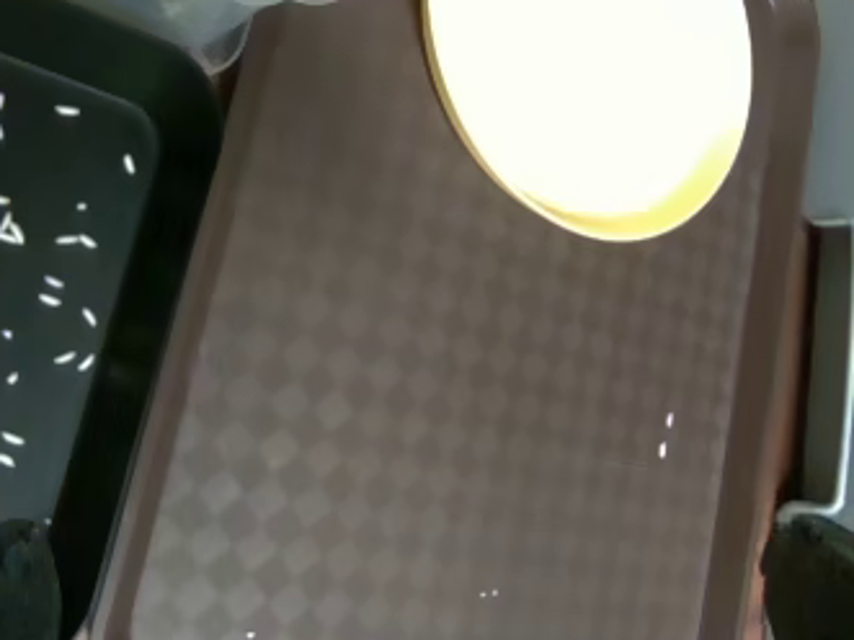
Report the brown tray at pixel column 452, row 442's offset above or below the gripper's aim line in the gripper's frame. down 141 mm
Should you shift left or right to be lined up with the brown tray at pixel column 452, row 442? right
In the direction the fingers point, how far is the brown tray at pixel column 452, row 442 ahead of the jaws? 202 mm
